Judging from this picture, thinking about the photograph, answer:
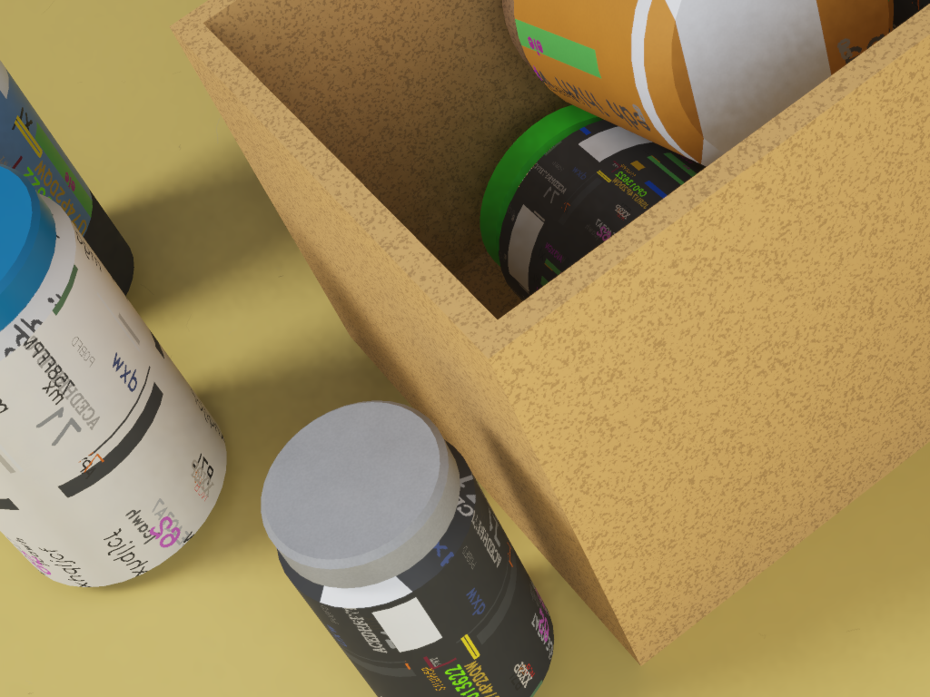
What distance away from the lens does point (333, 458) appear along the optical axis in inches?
20.86

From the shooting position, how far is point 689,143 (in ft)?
1.772

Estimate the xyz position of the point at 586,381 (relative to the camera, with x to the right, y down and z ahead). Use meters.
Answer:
(0.033, 0.009, 0.486)

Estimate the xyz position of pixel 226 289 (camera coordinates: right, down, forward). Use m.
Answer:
(-0.101, -0.025, 0.755)

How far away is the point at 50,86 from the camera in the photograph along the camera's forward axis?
2.896 feet

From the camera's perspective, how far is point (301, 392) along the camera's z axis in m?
0.706

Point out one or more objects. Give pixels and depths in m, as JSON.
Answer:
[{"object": "jar", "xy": [405, 557], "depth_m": 0.509}]

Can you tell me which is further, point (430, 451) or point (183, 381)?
point (183, 381)

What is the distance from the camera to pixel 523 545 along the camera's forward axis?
62.9 centimetres

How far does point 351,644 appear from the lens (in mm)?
544

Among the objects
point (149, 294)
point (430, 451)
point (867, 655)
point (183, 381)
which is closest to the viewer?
point (430, 451)

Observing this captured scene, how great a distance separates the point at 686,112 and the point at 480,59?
14.5 cm

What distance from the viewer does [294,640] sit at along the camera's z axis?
0.634 m

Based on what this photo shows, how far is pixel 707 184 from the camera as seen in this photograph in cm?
47.3

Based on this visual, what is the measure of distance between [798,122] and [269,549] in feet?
0.925

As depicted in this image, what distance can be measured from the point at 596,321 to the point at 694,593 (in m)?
0.141

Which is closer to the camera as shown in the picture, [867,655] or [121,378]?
[867,655]

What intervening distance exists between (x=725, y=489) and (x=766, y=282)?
0.079m
